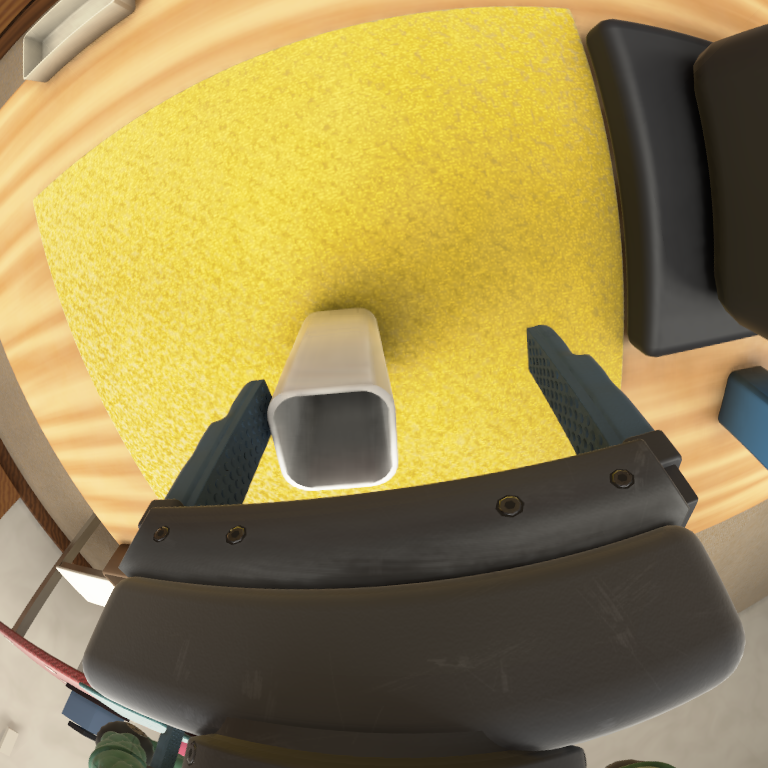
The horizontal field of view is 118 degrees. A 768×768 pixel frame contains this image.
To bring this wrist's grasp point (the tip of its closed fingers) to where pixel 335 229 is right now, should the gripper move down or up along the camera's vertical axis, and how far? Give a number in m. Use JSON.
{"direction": "up", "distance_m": 0.094}

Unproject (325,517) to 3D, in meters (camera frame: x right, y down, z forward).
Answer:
(-0.011, 0.024, 0.064)

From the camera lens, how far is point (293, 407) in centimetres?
17.8

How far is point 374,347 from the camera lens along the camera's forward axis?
0.579ft

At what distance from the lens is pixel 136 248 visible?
230 millimetres

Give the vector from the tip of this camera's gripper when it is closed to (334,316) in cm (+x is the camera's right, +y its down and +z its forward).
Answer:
(-3.5, -3.7, 7.0)

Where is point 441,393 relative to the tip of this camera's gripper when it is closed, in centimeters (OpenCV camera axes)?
(3.8, 1.1, 11.8)

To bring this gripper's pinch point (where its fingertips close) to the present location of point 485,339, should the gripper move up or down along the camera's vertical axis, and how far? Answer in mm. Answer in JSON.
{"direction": "up", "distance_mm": 27}

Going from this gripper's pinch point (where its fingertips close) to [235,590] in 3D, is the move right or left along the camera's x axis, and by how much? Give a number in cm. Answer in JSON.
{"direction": "left", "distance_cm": 3.0}

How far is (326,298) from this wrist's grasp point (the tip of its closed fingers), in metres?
0.11

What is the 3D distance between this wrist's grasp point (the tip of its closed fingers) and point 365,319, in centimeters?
7.3

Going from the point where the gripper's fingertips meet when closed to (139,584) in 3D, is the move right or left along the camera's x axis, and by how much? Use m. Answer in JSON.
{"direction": "left", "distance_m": 0.053}

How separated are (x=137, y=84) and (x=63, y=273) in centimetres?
17.6

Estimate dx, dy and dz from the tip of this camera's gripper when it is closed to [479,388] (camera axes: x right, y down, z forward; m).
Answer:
(0.066, 0.008, 0.115)

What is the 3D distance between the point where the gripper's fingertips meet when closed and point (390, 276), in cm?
10.5

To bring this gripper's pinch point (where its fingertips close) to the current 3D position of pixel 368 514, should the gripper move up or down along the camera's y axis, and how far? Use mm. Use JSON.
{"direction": "down", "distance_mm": 27}

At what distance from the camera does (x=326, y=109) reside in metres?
0.19

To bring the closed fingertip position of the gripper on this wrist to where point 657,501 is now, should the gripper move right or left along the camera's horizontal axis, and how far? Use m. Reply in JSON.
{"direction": "right", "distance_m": 0.040}

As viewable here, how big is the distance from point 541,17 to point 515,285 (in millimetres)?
198

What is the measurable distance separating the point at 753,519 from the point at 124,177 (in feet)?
9.64
